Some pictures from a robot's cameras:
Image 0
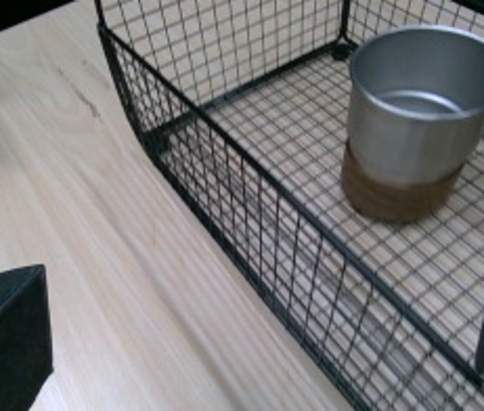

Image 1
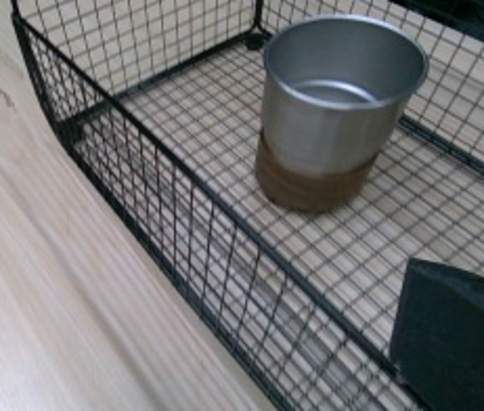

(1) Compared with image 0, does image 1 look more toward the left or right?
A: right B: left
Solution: A
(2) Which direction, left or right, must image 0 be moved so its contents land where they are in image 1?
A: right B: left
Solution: B
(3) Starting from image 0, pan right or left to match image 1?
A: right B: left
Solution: A
